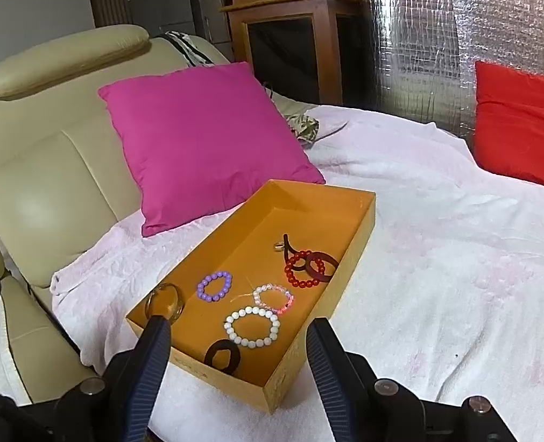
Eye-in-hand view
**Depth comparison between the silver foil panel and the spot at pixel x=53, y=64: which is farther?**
the silver foil panel

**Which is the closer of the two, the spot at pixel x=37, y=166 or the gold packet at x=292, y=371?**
I can't see the gold packet here.

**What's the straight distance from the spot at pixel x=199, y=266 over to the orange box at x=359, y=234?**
approx. 9.2 inches

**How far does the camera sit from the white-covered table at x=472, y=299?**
approx. 15.4 inches

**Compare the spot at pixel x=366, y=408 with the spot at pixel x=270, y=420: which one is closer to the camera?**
the spot at pixel x=366, y=408

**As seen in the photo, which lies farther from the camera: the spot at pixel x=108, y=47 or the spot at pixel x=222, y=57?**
the spot at pixel x=222, y=57

